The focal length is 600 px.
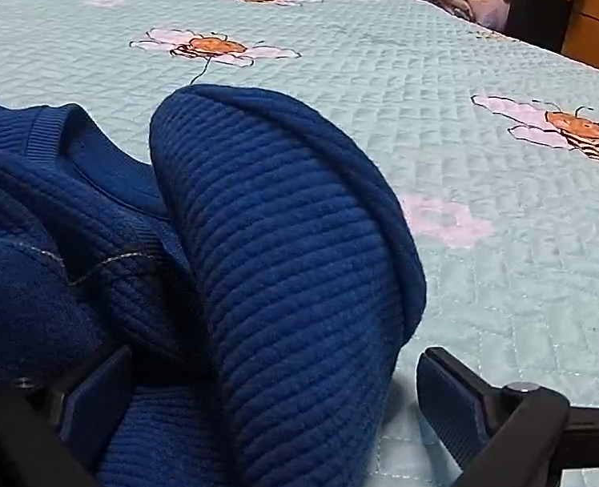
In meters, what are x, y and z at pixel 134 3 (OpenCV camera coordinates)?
(-0.202, -0.294, 0.676)

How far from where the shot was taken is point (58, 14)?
594 millimetres

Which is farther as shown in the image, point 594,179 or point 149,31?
point 149,31

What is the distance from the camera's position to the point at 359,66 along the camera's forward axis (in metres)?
0.530

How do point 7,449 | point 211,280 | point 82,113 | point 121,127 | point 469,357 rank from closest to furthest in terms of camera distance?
point 7,449, point 211,280, point 469,357, point 82,113, point 121,127

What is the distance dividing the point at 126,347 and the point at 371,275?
5.4cm

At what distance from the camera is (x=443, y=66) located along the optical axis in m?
0.575

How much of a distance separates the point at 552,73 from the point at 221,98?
0.648 meters

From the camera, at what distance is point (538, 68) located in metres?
0.663

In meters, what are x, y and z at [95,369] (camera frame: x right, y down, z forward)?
(-0.039, 0.025, 0.109)

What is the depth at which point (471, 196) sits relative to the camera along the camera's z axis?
306mm

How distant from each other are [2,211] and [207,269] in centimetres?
5.5

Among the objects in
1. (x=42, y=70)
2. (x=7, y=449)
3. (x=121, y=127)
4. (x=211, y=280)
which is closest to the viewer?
(x=7, y=449)

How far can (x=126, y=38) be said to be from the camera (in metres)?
0.513

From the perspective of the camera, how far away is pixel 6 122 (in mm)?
208

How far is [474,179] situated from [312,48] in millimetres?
302

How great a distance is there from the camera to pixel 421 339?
19.6cm

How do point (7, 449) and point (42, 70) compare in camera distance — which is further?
point (42, 70)

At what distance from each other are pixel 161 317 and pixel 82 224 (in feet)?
0.097

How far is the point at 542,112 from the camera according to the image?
1.615 ft

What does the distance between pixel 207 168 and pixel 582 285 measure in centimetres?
19.2

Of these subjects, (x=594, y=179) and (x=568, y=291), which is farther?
(x=594, y=179)

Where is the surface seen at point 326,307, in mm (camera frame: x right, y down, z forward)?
(5, 12, 109)
